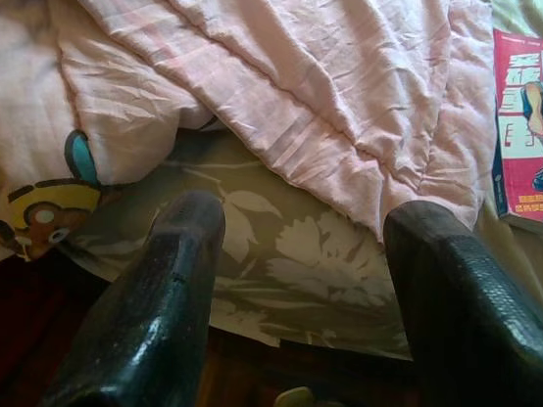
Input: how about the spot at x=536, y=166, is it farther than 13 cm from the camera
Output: Yes
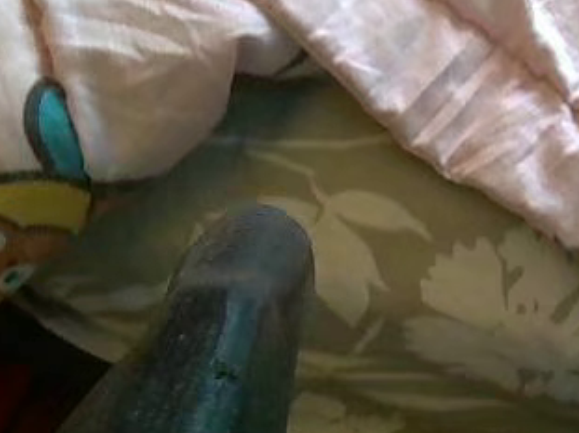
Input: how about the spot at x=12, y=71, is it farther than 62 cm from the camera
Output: No
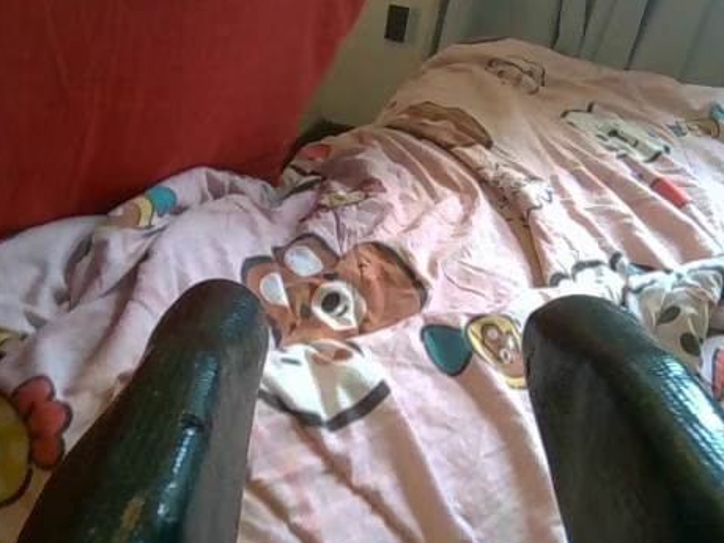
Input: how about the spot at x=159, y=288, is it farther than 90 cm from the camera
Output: No
